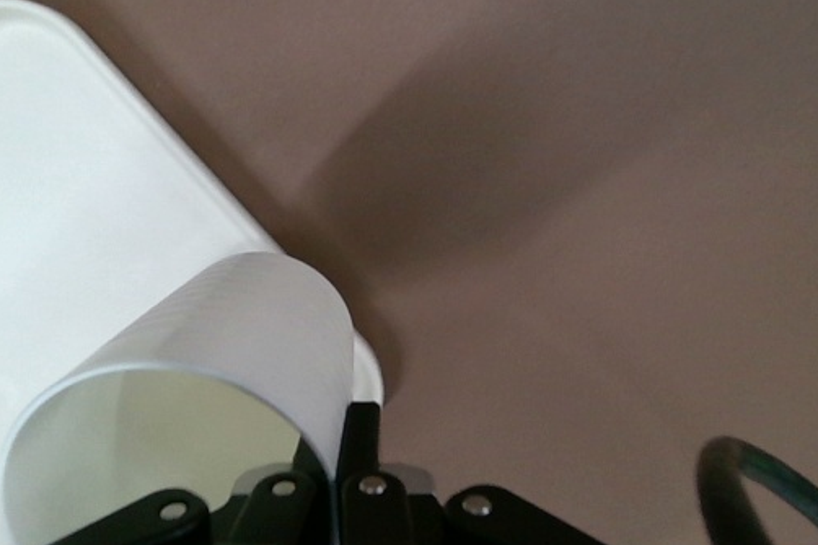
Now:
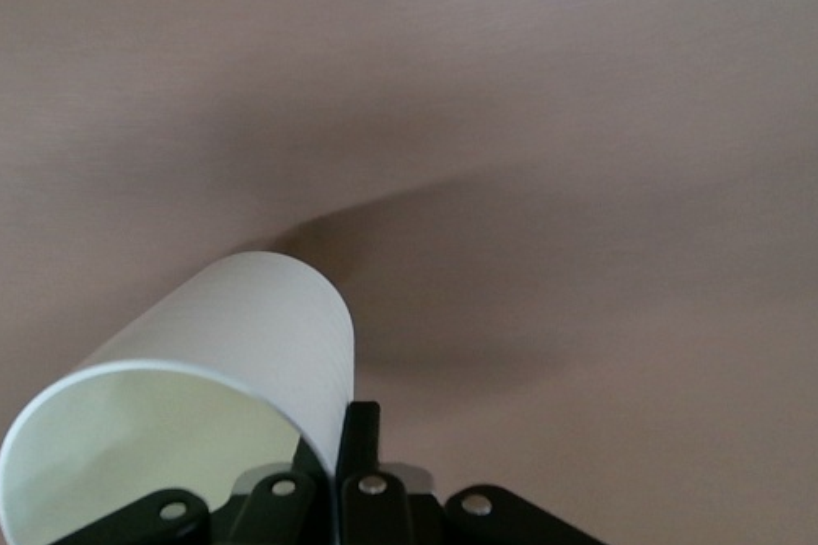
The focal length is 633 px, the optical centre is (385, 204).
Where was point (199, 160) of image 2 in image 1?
out of view
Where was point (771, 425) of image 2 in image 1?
out of view
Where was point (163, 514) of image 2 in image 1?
on the gripper
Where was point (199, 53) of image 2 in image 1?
out of view
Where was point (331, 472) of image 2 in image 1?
on the gripper
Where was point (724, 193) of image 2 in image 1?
out of view
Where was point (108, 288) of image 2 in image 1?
[623, 108]
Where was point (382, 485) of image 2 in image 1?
on the gripper
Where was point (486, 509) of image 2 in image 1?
on the gripper
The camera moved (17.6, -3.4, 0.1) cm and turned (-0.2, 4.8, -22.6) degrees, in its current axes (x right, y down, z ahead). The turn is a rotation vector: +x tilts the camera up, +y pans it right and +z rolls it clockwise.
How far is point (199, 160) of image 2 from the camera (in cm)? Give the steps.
In image 1: out of view, so can't triangulate
Estimated depth ~ 21.5 cm
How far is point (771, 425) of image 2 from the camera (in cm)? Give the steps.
In image 1: out of view, so can't triangulate
Estimated depth ~ 22.1 cm
